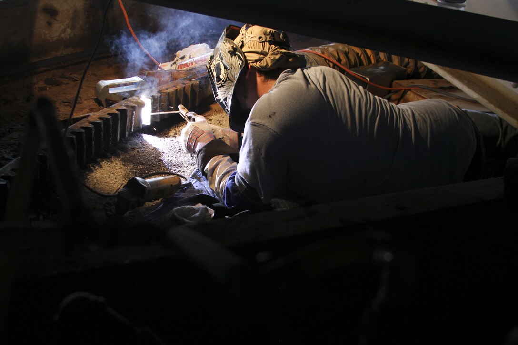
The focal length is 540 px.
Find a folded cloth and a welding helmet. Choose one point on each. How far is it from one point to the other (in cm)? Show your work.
Folded cloth: pixel (193, 213), depth ≈ 199.1 cm
Welding helmet: pixel (243, 54), depth ≈ 193.8 cm
Offset in the image plane ≈ 61.0 cm
Depth offset = 199.1 − 193.8 = 5.3 cm
Distance = √(offset in the image plane² + depth offset²) = √(61.0² + 5.3²) = 61.2 cm
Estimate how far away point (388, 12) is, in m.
1.121
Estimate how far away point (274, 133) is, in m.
1.655
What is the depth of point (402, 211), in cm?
136.6
